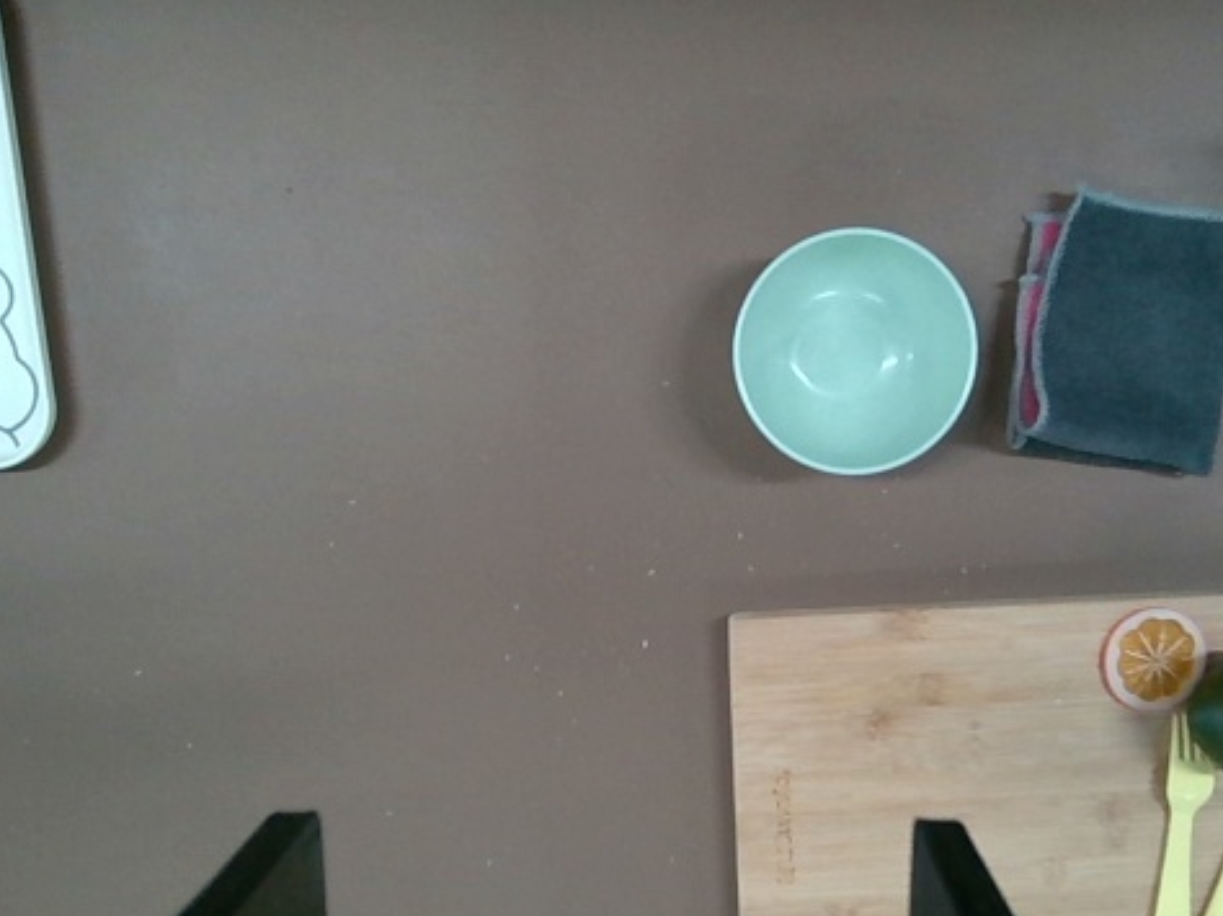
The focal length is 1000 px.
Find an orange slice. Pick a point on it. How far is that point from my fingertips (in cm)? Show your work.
Where the fingertips would meet: at (627, 843), depth ≈ 16.4 cm
Orange slice: at (1154, 656), depth ≈ 54.7 cm
Forward = object depth - fingertip depth = 54.7 - 16.4 = 38.3 cm
Right of the fingertips ≈ 26.5 cm
Down from the fingertips ≈ 3.8 cm
Total distance = sqrt(forward^2 + right^2 + down^2) = sqrt(38.3^2 + 26.5^2 + 3.8^2) = 46.7 cm
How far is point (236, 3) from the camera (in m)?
0.52
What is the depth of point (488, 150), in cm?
53.0
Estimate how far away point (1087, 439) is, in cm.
51.5
